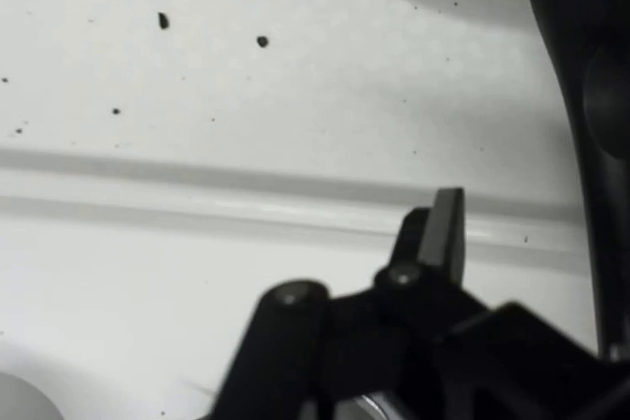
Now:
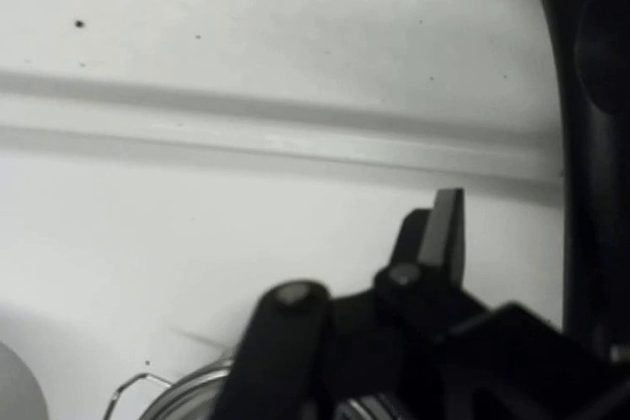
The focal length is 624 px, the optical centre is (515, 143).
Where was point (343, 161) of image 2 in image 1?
[334, 228]
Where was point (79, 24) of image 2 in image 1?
[115, 111]
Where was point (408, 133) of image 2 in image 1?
[394, 201]
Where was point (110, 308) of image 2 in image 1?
[131, 361]
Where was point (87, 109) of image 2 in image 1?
[117, 184]
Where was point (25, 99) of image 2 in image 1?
[67, 176]
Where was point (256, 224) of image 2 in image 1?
[259, 286]
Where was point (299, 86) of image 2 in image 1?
[298, 161]
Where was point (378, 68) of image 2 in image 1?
[367, 144]
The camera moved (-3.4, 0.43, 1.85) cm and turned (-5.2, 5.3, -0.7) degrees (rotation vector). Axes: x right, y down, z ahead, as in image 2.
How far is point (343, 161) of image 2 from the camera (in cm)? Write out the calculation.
In image 1: (334, 228)
Lens distortion: small
Corrected for the turn = (334, 228) rotated by (5.2, -5.3, 0.7) degrees = (271, 170)
Parallax in x = 271 - 343 = -72 px
Pixels from centre = 271 - 515 = -244 px
Depth = (focal length · move right - pixels from centre · move ahead) / parallax = (624 · (-3.4) - (-244) · 1.85) / (-72) = (-2121.6 - (-451.4)) / (-72) = -1670.2 / (-72) = 23.2 cm
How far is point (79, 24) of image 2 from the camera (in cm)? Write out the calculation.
In image 1: (115, 111)
Lens distortion: small
Corrected for the turn = (115, 111) rotated by (5.2, -5.3, 0.7) degrees = (24, 44)
Parallax in x = 24 - 79 = -55 px
Pixels from centre = 24 - 515 = -491 px
Depth = (focal length · move right - pixels from centre · move ahead) / parallax = (624 · (-3.4) - (-491) · 1.85) / (-55) = (-2121.6 - (-908.35)) / (-55) = -1213.25 / (-55) = 22.1 cm
